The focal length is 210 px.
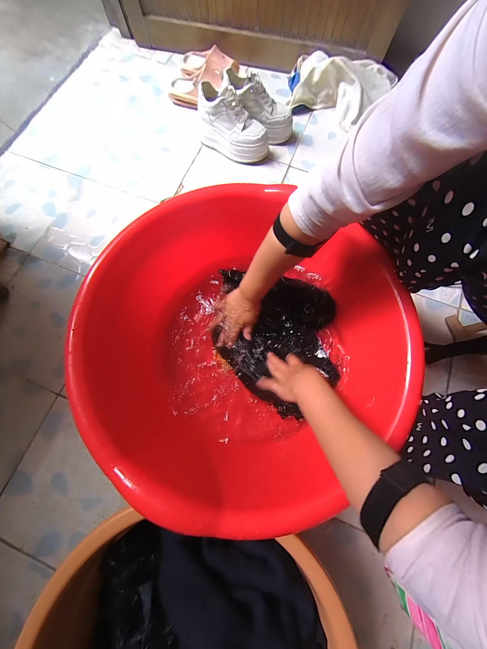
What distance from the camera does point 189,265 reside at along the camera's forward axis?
19.93 inches

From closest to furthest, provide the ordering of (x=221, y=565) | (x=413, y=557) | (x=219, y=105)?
(x=413, y=557) < (x=221, y=565) < (x=219, y=105)

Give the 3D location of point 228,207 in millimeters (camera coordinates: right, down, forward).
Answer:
(-30, -235, 419)

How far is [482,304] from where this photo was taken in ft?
0.985

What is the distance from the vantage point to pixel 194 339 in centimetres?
51.4

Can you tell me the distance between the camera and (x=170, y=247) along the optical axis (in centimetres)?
44.2

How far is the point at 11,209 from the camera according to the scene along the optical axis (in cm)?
63.6

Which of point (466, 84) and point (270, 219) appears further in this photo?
point (270, 219)

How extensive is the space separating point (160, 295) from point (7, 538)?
62.0 cm

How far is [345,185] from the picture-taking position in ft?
0.726

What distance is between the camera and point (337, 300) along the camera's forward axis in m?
0.493

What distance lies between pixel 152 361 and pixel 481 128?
1.815 ft

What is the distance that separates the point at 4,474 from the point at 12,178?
84.4 centimetres

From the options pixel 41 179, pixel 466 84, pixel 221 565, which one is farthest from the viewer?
pixel 41 179

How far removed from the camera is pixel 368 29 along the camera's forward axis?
67.5 centimetres

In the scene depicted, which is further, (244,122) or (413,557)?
(244,122)

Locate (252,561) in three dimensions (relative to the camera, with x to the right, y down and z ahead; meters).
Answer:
(0.015, 0.378, 0.331)

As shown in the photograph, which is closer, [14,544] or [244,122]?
[14,544]

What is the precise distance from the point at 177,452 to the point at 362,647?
52.0cm

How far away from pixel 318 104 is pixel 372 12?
8.92 inches

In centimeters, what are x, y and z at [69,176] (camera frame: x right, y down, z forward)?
(-55.2, -47.0, 65.8)

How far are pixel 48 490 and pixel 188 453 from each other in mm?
364

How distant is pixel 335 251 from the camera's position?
43.1 cm
